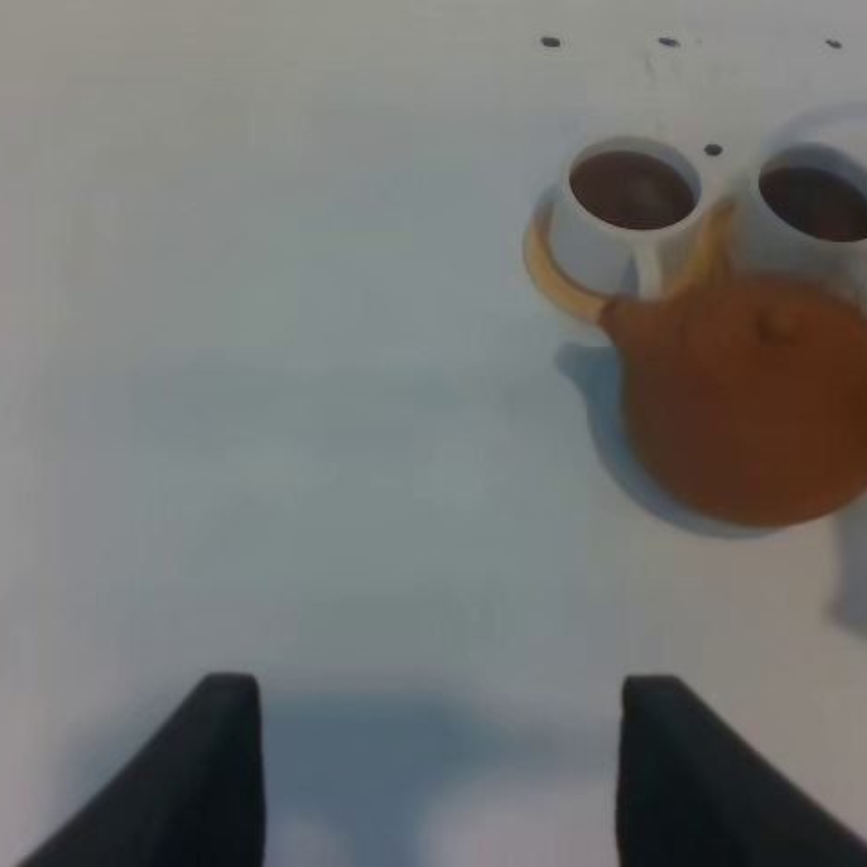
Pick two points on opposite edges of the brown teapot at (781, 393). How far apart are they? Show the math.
Physical size ≈ 7.9 cm
Opposite edges: (754, 276), (810, 519)
Size in pixels = √((810 - 754)² + (519 - 276)²) = 249 px
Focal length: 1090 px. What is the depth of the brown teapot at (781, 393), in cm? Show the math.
Distance = focal length × physical size / size in pixels = 1090 × 7.9 / 249 = 34.6 cm
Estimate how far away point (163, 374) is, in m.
0.39
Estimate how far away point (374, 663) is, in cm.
32.9
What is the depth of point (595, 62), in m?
0.51
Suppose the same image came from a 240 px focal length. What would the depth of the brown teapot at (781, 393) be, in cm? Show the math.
Distance = focal length × physical size / size in pixels = 240 × 7.9 / 249 = 7.6 cm
